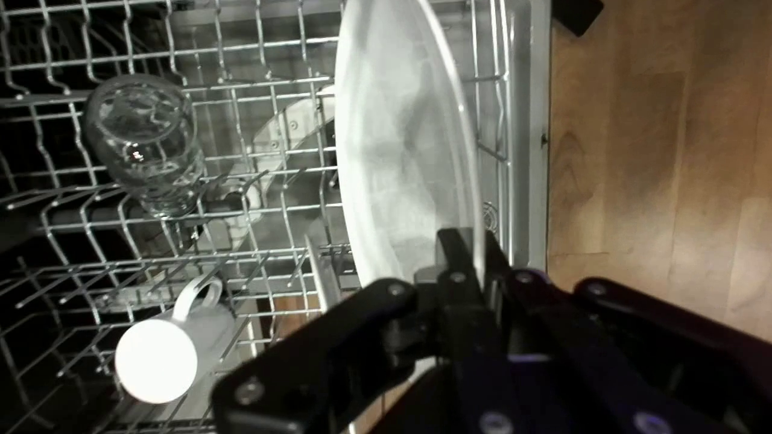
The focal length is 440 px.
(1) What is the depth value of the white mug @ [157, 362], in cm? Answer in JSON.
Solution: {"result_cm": 44.1}
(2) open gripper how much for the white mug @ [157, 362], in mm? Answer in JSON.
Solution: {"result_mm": 76}
